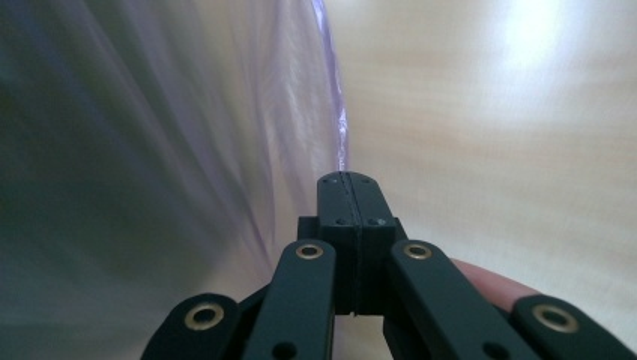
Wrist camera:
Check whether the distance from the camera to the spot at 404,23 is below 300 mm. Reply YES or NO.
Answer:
YES
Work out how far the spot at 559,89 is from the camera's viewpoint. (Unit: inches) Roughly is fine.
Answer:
approximately 6 in
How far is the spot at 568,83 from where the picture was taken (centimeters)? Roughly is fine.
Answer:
approximately 17 cm
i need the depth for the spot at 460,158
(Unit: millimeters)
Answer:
approximately 154 mm
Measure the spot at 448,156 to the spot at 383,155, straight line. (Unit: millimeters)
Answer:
approximately 31 mm
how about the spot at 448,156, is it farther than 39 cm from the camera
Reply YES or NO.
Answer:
NO
